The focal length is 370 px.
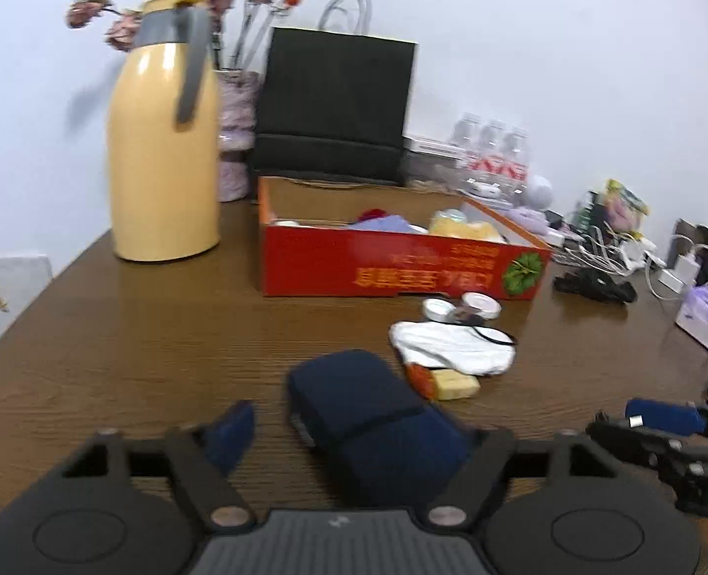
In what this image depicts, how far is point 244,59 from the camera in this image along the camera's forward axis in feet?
1.76

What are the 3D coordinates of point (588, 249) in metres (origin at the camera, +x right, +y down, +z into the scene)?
(0.543, -0.100, 0.726)

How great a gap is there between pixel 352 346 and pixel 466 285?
16.1cm

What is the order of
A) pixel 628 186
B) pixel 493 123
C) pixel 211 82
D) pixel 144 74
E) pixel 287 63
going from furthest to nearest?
pixel 628 186
pixel 493 123
pixel 287 63
pixel 211 82
pixel 144 74

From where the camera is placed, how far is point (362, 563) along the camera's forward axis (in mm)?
45

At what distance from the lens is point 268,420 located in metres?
0.21

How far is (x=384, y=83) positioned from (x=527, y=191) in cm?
40.4

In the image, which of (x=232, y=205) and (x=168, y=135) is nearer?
(x=168, y=135)

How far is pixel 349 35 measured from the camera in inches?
20.39

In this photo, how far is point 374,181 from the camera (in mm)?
634

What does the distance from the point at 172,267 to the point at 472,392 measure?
1.072 feet

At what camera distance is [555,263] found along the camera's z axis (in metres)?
0.59

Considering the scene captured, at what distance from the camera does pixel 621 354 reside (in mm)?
339

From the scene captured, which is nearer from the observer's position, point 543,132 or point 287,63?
point 287,63

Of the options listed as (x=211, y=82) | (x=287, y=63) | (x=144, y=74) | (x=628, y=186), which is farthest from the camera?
(x=628, y=186)

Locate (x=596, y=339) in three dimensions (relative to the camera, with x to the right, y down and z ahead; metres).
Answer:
(0.285, 0.054, 0.360)

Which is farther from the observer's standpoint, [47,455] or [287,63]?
[287,63]

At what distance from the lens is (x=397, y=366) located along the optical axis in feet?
0.89

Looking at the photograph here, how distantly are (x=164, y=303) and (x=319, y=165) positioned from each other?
1.299 ft

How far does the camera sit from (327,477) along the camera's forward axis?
17.9 centimetres

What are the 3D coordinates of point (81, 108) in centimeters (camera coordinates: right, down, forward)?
(-57.1, -40.4, 55.9)

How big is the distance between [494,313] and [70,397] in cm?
38.1

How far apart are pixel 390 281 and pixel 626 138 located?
3.002 feet
